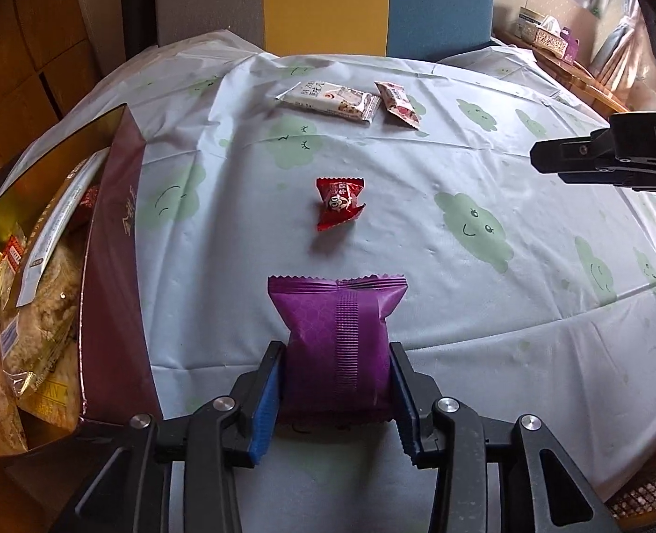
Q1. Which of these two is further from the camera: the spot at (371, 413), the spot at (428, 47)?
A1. spot at (428, 47)

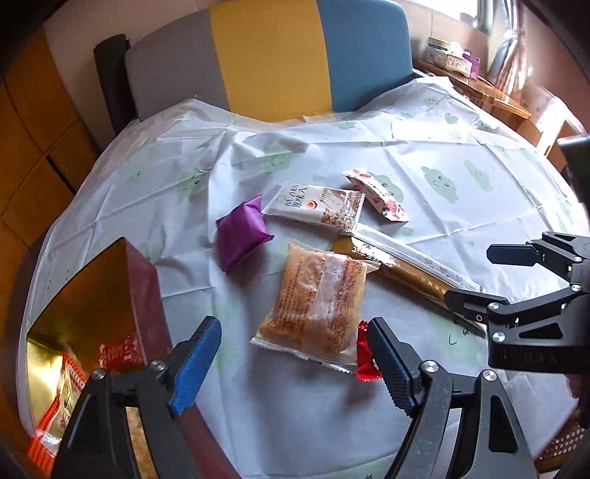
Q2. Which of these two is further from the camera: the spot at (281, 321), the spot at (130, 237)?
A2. spot at (130, 237)

